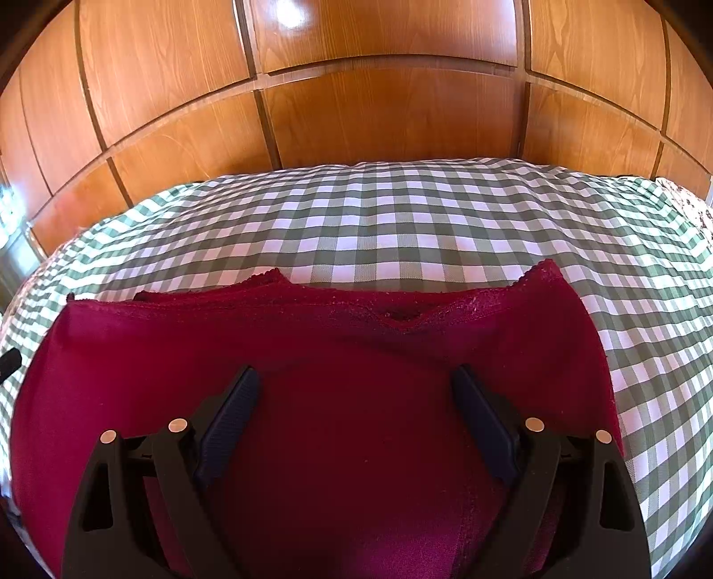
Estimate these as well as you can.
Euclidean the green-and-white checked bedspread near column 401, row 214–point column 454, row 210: 4.7 cm
